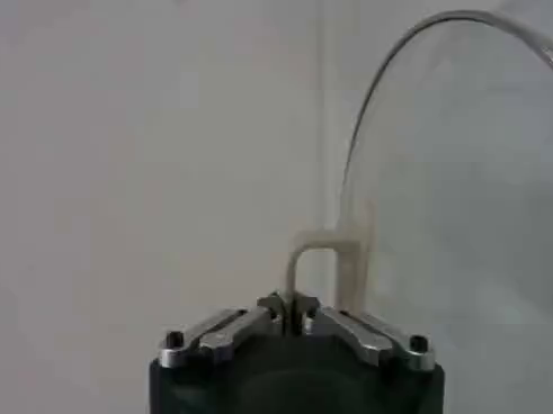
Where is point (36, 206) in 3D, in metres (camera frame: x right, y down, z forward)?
(-0.383, -0.001, 0.580)

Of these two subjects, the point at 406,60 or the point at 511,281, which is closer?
the point at 511,281

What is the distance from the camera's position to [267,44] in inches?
22.23

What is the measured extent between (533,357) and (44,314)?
2.239 ft

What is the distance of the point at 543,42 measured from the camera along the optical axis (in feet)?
0.556

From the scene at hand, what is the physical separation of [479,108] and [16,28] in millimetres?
618

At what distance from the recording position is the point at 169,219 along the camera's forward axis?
60.4cm

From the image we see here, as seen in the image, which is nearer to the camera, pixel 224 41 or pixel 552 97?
pixel 552 97

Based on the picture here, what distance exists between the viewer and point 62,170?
22.54 inches

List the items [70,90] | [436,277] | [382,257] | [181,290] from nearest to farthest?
1. [436,277]
2. [382,257]
3. [70,90]
4. [181,290]

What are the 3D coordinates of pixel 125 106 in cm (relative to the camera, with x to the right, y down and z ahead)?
(-23.2, -15.5, 56.3)

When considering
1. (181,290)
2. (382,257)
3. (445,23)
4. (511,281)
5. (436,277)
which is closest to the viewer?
(511,281)

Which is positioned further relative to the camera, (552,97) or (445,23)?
(445,23)

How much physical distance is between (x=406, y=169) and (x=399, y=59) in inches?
4.03

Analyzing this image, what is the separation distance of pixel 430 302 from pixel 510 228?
4.48 inches

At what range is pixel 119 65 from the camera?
0.551 metres

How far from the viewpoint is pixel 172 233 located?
609 mm

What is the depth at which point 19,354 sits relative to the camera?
2.051 ft

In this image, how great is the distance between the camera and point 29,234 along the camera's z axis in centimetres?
58.7

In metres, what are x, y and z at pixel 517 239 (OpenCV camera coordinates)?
(0.128, 0.017, 0.200)

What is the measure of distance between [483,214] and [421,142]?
97 mm

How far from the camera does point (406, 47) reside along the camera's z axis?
1.070 feet

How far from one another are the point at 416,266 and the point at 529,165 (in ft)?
0.502
